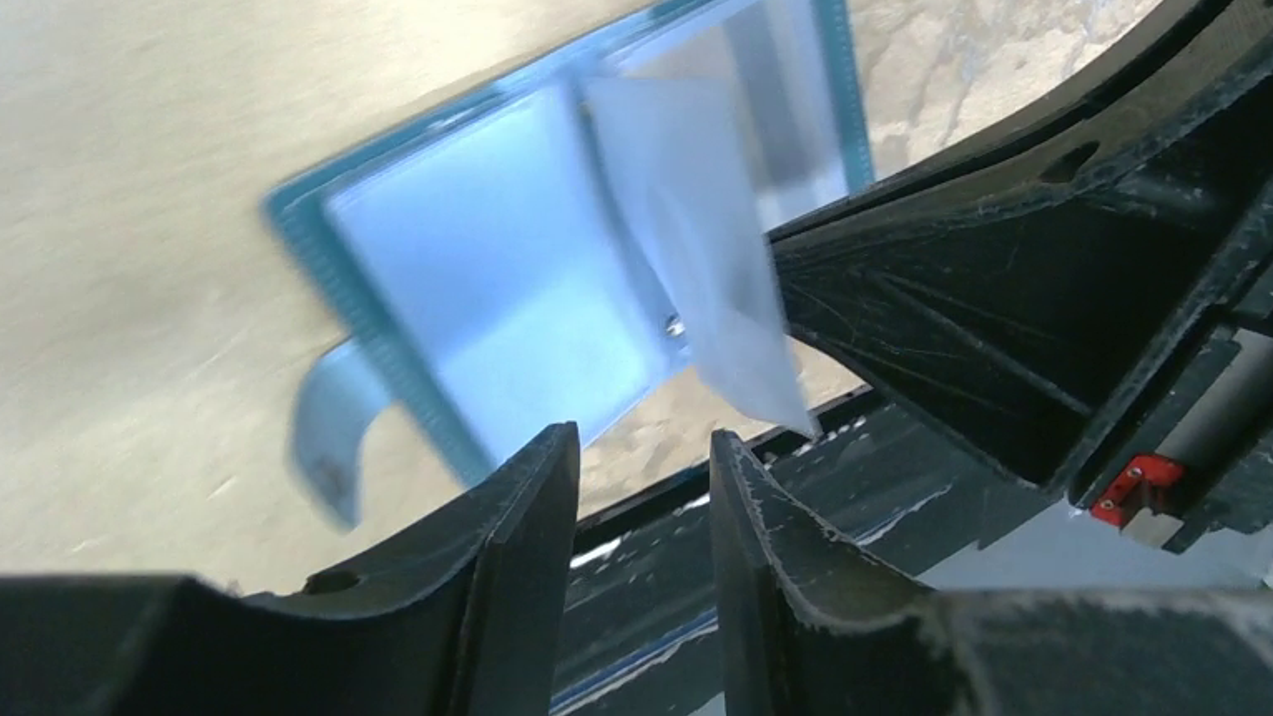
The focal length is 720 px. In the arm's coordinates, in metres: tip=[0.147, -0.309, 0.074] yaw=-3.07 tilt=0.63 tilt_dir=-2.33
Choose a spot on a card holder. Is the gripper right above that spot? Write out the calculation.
Card holder: pixel (530, 235)
Going straight down, the gripper lands at: (544, 331)
Error right in the image: about -0.002 m
Error up in the image: about 0.029 m
Image right, in the arm's axes = (cos(yaw), sin(yaw)) = (cos(-3.07), sin(-3.07)) = (-0.997, -0.072)
Image up, in the arm's axes = (-sin(yaw), cos(yaw)) = (0.072, -0.997)
Move = error right * image right + error up * image up = -0.002 * (-0.997, -0.072) + 0.029 * (0.072, -0.997) = (0.004, -0.029) m
Goal = tip + move = (0.147, -0.309) + (0.004, -0.029) = (0.151, -0.338) m
Length of the move = sqrt(0.004^2 + (-0.029)^2) = 0.029 m
Lined up (within 0.02 m)? 0.029 >= 0.02, so no
